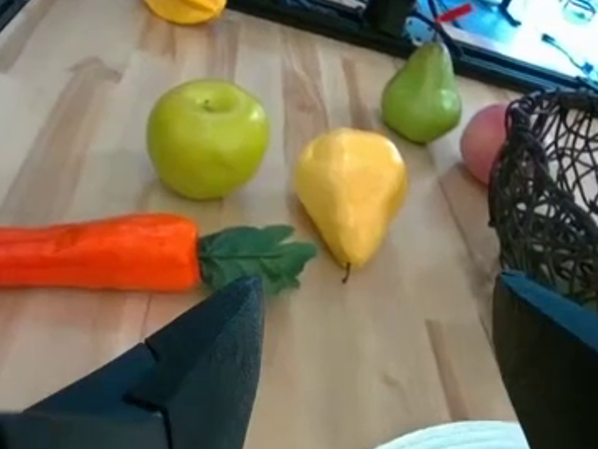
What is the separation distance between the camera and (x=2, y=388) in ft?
0.790

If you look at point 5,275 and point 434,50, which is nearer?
point 5,275

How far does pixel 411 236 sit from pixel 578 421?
33.2 cm

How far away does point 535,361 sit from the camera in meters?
0.084

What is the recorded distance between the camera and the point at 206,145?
328 millimetres

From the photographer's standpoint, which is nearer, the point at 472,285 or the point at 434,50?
the point at 472,285

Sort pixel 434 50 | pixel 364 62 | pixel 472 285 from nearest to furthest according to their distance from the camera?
pixel 472 285, pixel 434 50, pixel 364 62

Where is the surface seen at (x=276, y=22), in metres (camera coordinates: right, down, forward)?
(-0.025, -0.237, 0.632)

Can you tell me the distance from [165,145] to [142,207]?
4.3 cm

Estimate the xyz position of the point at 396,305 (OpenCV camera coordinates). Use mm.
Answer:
(63, 52, 345)

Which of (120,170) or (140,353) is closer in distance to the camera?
(140,353)

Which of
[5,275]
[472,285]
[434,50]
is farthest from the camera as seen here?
[434,50]

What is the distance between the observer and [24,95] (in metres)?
0.394

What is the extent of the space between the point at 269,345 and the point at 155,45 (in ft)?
1.091

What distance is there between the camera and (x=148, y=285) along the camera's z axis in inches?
11.23

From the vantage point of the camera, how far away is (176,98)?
1.114 feet

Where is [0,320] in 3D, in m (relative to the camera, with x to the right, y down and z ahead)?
(-0.139, 0.045, 0.264)

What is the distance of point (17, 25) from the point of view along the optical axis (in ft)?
1.512

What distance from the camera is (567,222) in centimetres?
29.0

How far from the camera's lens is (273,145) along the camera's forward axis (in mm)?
441

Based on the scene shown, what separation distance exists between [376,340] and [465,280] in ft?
0.336

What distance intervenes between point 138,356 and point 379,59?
2.044 ft

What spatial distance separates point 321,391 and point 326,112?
300 millimetres
